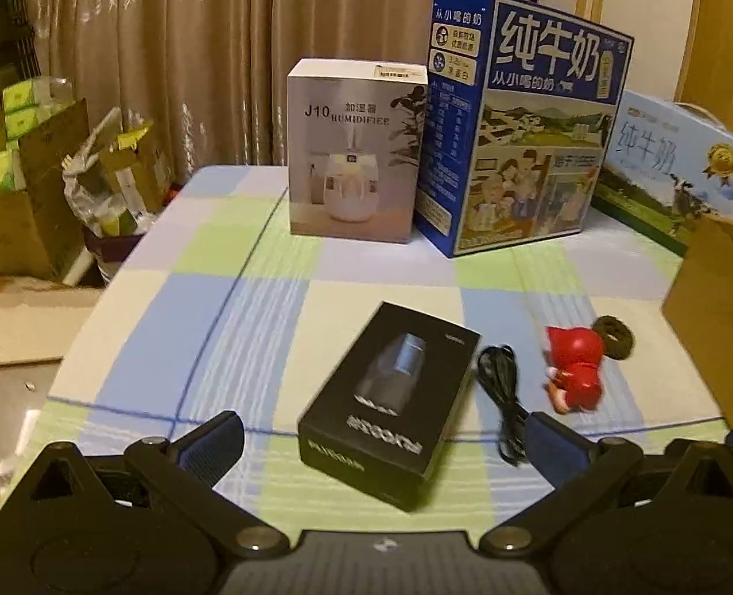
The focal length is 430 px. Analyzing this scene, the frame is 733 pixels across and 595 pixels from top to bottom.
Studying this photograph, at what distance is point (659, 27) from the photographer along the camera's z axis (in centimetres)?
51.7

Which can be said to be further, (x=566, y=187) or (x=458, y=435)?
(x=566, y=187)

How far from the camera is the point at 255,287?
39.2 centimetres

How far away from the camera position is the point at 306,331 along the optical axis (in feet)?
1.16

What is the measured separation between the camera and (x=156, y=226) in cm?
47.1

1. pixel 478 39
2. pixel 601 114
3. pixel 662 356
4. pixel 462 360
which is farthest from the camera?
pixel 601 114

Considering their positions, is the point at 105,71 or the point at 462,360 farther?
the point at 105,71

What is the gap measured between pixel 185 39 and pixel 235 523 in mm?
1534

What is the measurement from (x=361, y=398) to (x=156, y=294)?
0.24 metres

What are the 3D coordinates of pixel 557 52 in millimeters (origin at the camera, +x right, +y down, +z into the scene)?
(181, -240, 336)

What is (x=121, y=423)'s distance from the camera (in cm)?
26.3

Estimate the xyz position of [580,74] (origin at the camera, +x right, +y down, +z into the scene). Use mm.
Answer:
(219, -234, 361)

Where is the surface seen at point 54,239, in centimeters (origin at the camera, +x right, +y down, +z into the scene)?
(-77.1, -15.0, 84.5)

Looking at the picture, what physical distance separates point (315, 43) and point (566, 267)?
3.817ft

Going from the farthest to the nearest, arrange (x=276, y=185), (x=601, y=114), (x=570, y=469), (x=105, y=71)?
(x=105, y=71) → (x=276, y=185) → (x=601, y=114) → (x=570, y=469)

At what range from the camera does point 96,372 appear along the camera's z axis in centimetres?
29.6

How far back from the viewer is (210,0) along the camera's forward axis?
1.08 metres

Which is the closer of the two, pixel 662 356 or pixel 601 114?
pixel 662 356

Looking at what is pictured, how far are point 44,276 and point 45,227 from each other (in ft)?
0.42

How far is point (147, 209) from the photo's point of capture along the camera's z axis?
910mm

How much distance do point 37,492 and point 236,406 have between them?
0.754ft

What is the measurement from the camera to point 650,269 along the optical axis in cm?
46.7

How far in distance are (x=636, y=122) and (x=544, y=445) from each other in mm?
573
